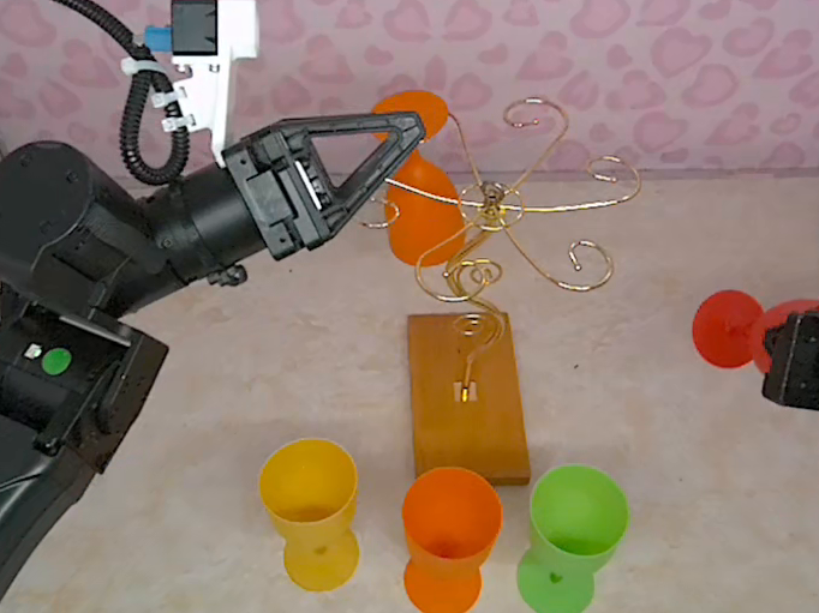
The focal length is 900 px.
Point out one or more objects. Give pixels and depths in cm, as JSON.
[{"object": "yellow wine glass", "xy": [310, 488], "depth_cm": 83.6}, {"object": "gold wire glass rack", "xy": [500, 205], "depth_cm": 76.8}, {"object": "wooden rack base", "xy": [466, 415], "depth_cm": 99.0}]
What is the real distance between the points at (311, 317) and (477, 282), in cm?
30.4
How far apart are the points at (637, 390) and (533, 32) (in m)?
0.443
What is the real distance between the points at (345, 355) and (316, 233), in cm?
60.2
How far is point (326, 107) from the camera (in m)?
1.174
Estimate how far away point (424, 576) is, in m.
0.886
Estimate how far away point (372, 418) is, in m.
1.002
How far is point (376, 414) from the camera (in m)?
1.003
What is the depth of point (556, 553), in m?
0.737
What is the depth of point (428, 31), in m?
1.093
